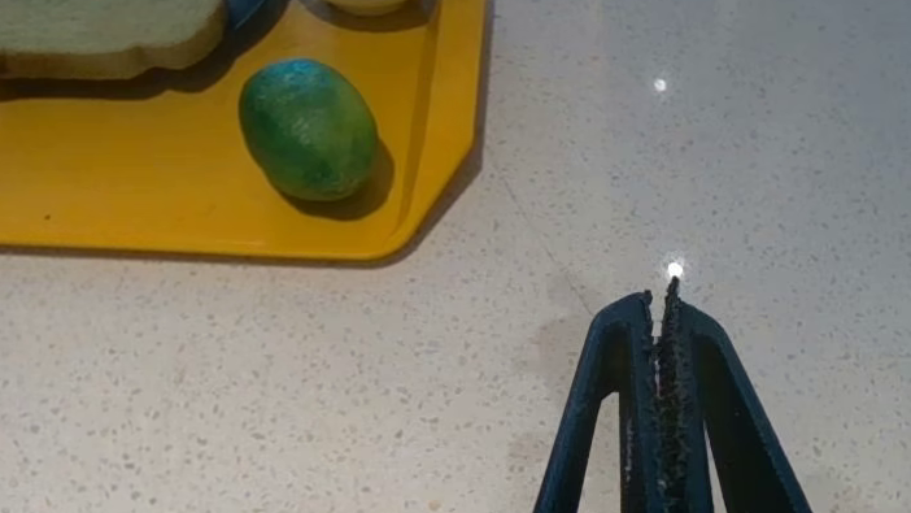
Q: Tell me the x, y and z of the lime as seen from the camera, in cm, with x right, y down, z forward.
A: [-12.4, -11.7, 39.5]
